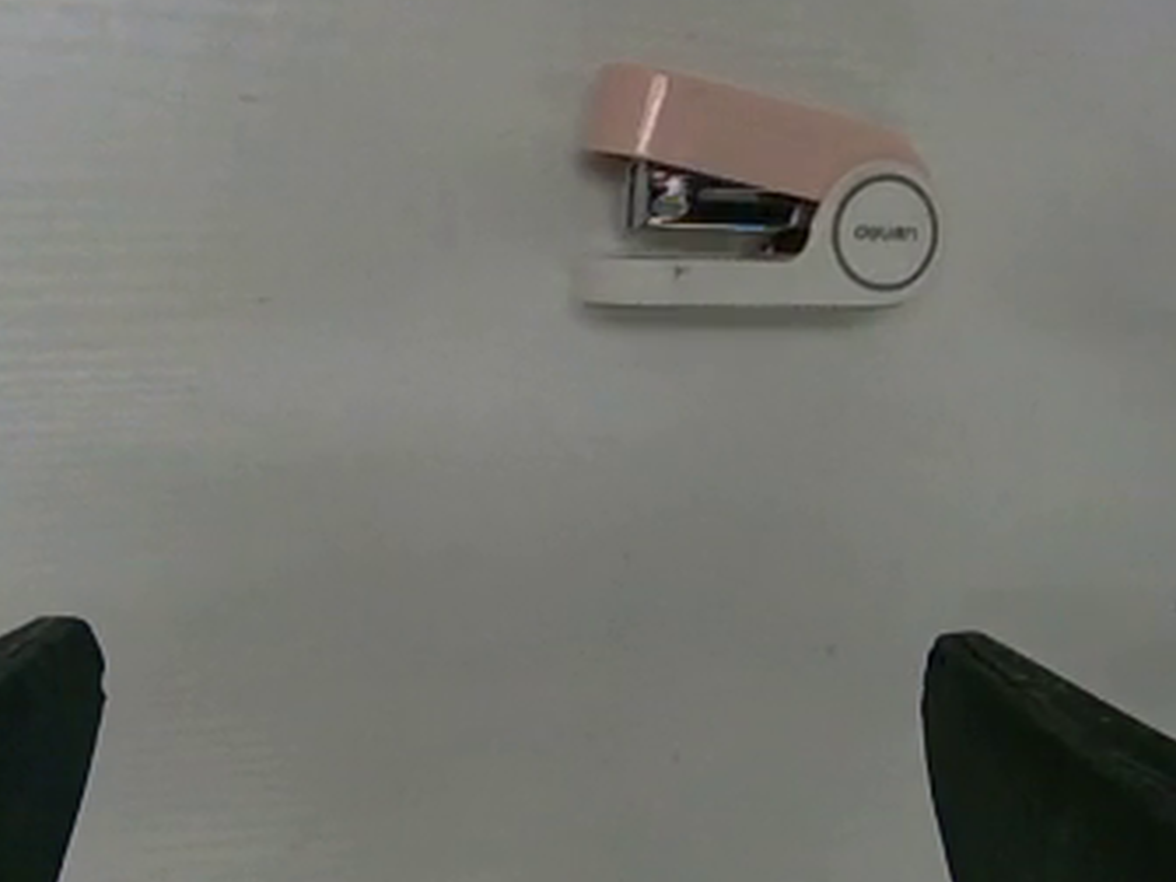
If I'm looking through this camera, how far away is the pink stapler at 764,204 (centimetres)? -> 24.5 cm
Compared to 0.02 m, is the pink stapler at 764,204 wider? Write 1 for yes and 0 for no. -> 1
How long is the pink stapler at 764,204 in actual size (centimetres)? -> 5.5 cm
